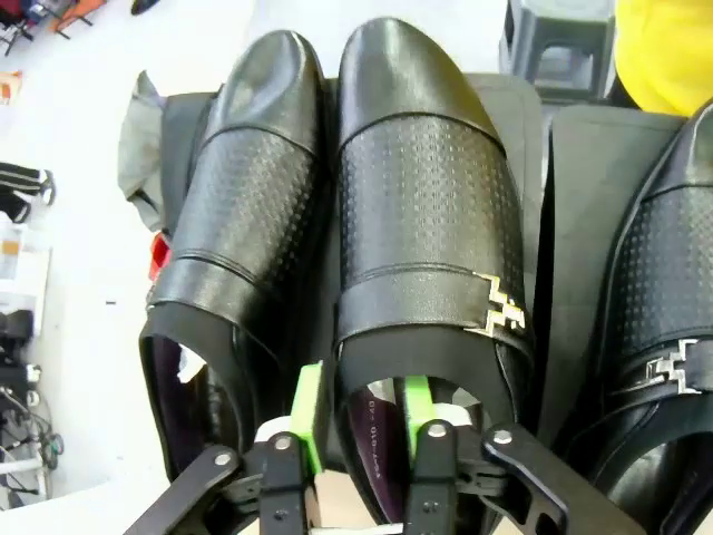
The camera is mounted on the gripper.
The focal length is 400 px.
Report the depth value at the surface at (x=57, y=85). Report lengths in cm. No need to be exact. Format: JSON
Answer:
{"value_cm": 210}
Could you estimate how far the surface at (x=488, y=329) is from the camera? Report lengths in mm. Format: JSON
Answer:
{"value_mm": 134}
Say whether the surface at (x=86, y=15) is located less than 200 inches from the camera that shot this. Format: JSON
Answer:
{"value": true}
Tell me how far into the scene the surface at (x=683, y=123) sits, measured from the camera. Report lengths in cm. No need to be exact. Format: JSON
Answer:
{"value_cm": 16}
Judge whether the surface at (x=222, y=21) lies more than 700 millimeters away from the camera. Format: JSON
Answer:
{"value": true}
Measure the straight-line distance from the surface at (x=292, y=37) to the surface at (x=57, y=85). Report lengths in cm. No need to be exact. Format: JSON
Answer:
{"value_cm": 311}
